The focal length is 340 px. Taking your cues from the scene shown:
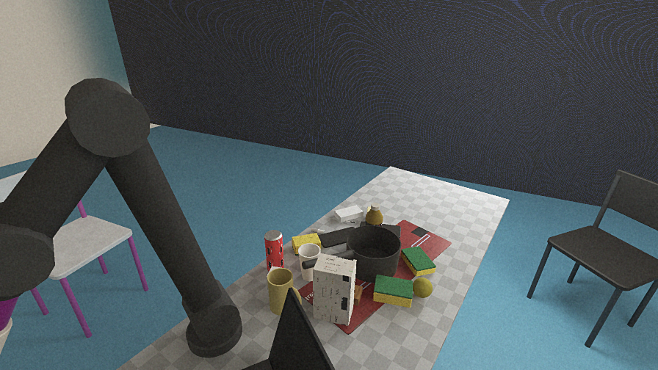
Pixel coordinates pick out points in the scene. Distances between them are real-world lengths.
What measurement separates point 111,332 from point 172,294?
36.9 cm

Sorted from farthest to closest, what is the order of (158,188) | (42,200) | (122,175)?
(158,188)
(122,175)
(42,200)

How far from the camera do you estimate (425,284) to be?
3.098ft

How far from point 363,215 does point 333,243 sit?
22.4cm

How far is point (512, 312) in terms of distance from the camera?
2.072 metres

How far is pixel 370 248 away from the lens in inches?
45.49

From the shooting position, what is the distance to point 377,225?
3.724 ft

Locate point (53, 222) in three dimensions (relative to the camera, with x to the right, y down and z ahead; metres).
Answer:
(-0.409, 0.055, 0.497)

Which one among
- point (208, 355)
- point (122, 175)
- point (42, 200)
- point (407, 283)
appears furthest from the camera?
point (407, 283)

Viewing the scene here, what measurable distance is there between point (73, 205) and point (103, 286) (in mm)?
2102

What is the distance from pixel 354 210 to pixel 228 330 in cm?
68.7

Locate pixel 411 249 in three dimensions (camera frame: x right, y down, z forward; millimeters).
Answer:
(275, 214, 1119)

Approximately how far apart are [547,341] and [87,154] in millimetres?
2312

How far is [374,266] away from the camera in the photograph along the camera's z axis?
3.226 feet

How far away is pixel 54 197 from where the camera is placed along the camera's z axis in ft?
1.593

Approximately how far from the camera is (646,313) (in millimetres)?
2086

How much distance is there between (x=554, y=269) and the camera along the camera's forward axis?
2.429m

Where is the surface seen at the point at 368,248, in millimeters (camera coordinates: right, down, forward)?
(135, 219, 1155)

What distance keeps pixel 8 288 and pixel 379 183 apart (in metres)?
1.330

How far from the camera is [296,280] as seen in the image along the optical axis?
1.025m

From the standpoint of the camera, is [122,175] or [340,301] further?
[340,301]

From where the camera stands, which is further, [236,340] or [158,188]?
[236,340]

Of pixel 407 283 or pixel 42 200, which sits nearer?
pixel 42 200
